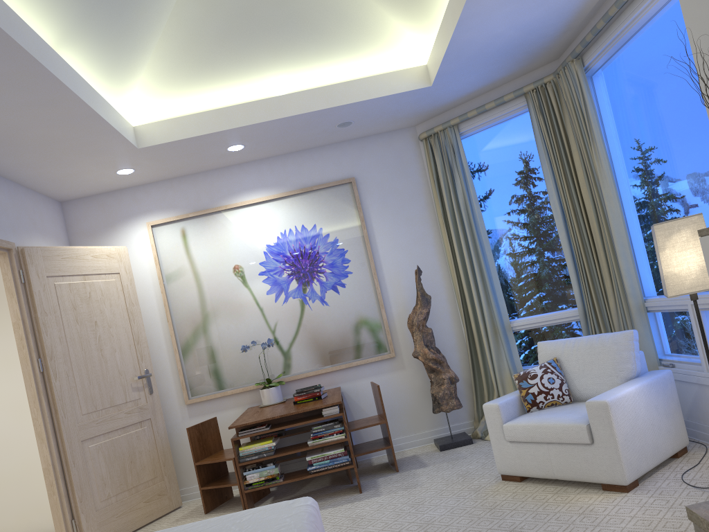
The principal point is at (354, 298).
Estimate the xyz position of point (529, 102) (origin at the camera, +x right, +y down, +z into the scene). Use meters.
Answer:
(1.22, -1.37, 4.27)

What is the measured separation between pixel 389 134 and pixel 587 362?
2.47 m

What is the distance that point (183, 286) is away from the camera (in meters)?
4.82

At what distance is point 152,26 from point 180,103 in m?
0.61

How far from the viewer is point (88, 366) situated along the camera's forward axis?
417 cm

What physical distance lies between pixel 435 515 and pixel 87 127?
2892 mm

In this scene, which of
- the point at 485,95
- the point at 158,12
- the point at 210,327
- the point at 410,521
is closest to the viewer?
the point at 410,521

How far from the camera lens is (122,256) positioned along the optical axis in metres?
4.62

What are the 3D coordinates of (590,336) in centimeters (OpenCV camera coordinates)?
(135, 21, 349)

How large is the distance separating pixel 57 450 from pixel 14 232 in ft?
4.70

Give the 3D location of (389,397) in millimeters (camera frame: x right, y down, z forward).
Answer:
(276, 782, 4847)

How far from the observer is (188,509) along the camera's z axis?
4.50 meters

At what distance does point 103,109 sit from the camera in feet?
11.4

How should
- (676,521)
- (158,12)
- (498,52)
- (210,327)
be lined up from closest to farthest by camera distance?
(676,521), (158,12), (498,52), (210,327)

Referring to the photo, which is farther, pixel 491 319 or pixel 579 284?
pixel 491 319

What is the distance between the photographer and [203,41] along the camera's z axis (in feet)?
12.4

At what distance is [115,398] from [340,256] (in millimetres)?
1962

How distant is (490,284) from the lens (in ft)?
15.1

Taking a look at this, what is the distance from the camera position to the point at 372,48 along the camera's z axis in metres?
4.07

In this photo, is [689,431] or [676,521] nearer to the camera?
[676,521]

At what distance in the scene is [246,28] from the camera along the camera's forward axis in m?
3.77

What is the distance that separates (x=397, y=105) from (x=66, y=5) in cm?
219

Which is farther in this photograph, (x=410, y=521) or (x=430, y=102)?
(x=430, y=102)
